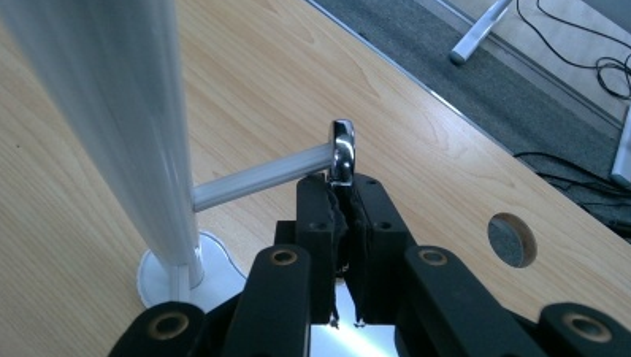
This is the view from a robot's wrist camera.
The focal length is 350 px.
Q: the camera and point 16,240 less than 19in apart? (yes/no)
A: yes
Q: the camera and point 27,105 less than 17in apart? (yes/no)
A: yes
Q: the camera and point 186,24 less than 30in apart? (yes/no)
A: yes
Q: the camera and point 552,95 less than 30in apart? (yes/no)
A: no
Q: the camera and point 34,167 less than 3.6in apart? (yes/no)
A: no
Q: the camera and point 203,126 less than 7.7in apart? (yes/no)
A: no
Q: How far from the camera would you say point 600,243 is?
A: around 13.0in
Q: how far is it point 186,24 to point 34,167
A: around 6.8in
